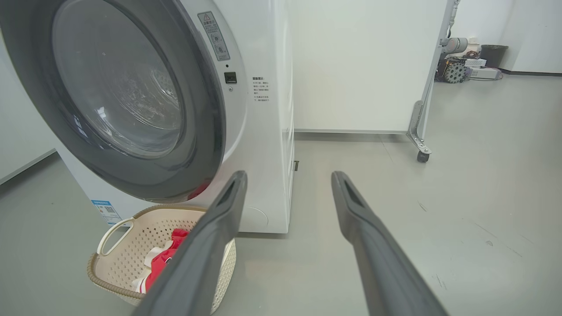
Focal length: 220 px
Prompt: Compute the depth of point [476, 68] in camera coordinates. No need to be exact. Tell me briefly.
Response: Approximately 228 cm.

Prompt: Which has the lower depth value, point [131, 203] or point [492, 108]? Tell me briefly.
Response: Point [131, 203], it seems.

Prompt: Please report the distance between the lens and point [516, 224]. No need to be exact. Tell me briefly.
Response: It's about 63 cm away.

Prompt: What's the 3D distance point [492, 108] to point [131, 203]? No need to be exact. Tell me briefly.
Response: It comes to 223 cm.

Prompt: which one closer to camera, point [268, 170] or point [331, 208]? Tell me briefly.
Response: Point [268, 170] is closer to the camera.

